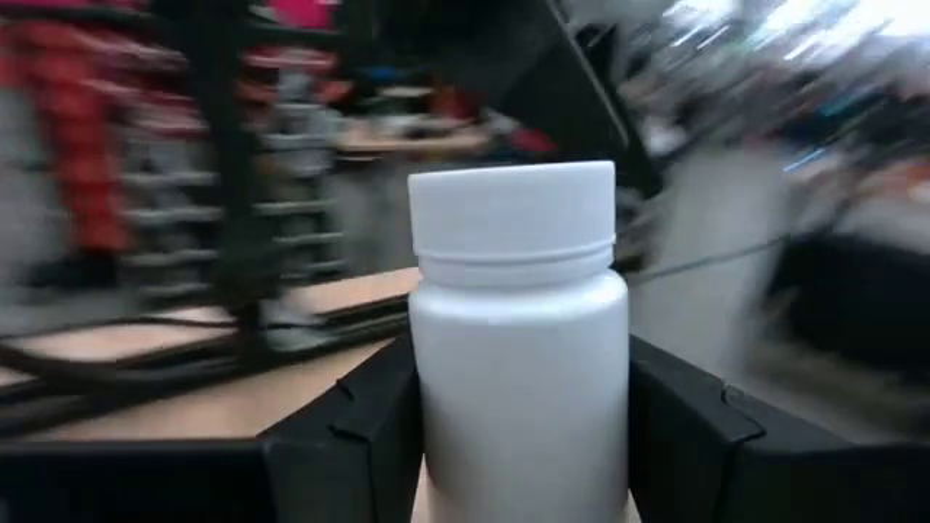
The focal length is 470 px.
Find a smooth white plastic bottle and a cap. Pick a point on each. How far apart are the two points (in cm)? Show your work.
Smooth white plastic bottle: pixel (518, 299), depth ≈ 7.7 cm
Cap: pixel (525, 212), depth ≈ 7.4 cm
Gap in the image plane ≈ 1.4 cm
Depth gap = 7.7 − 7.4 = 0.3 cm
Distance = √(gap in the image plane² + depth gap²) = √(1.4² + 0.3²) = 1.4 cm
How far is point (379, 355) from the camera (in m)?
0.087
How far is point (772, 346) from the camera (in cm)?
217.2
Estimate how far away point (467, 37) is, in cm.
15.1
